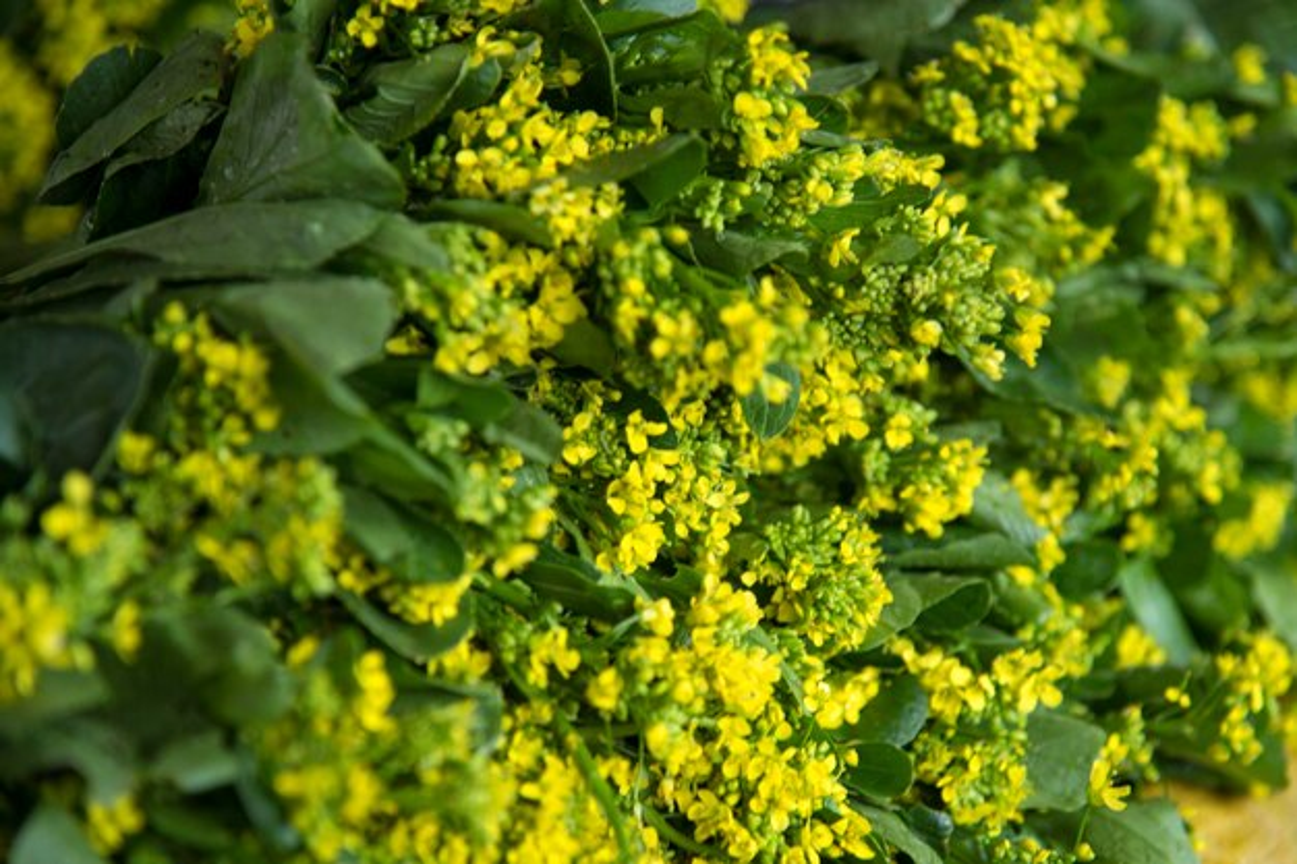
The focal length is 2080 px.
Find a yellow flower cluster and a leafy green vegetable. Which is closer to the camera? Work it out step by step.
Yellow flower cluster: at (1179, 195), depth: about 94.5 cm
Leafy green vegetable: at (293, 139), depth: about 69.0 cm
Depths: 69.0 < 94.5
Answer: leafy green vegetable
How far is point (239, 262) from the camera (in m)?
0.660
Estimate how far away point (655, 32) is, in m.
0.749
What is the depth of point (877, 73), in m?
0.889
